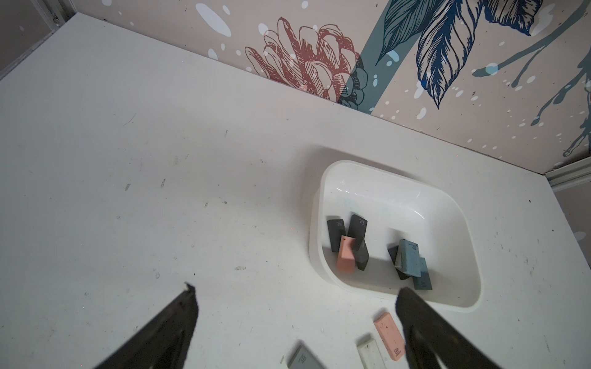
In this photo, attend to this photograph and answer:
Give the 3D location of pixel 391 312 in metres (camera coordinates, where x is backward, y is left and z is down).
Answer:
(-0.296, -0.138, 0.178)

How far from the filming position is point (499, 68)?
40.5 centimetres

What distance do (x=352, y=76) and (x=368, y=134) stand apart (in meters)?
0.121

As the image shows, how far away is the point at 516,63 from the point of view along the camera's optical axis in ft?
1.300

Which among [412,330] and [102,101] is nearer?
[412,330]

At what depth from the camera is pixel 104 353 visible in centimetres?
20.2

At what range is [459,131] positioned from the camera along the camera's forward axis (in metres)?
0.523

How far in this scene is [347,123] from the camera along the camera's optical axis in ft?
1.418

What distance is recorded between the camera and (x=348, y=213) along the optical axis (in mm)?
340

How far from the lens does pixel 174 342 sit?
8.0cm

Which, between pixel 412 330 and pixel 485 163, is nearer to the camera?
pixel 412 330

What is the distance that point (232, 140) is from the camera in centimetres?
34.0

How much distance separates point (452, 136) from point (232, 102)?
1.794 feet

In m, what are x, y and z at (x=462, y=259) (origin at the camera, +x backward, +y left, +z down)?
(-0.311, -0.253, 0.112)

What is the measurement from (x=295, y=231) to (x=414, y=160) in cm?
31.0

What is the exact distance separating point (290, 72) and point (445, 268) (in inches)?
17.43

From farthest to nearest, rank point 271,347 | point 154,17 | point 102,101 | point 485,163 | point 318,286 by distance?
1. point 485,163
2. point 154,17
3. point 102,101
4. point 318,286
5. point 271,347

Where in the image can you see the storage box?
(383,169)
